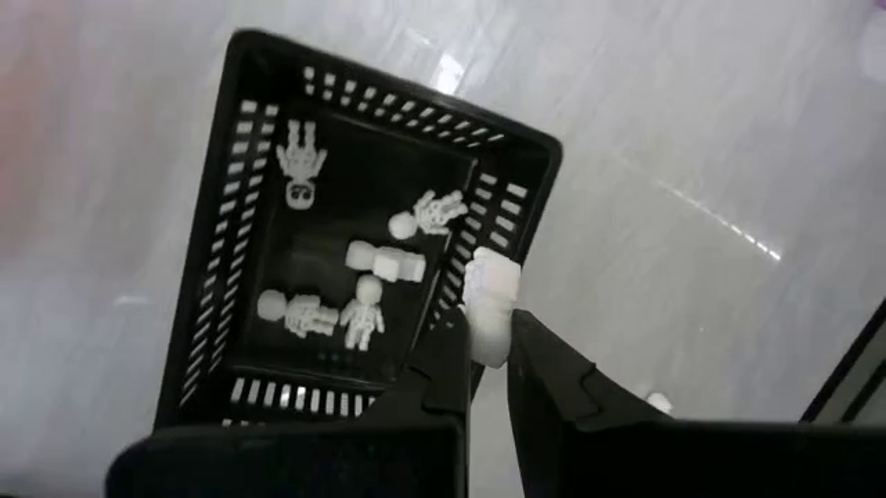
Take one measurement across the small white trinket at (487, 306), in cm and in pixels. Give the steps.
Physical span ~ 1.2 cm
Edge pixels: (463, 303), (512, 310)
Span in pixels = sqrt((512 - 463)**2 + (310 - 303)**2) = 49 px
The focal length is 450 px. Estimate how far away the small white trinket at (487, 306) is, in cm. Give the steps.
Depth = focal length * physical span / span in pixels = 450 * 1.2 / 49 = 11.0 cm
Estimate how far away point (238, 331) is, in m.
0.197
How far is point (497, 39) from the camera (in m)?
0.193
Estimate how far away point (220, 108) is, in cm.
13.0
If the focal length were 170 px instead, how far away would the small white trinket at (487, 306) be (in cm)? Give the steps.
Depth = focal length * physical span / span in pixels = 170 * 1.2 / 49 = 4.2 cm
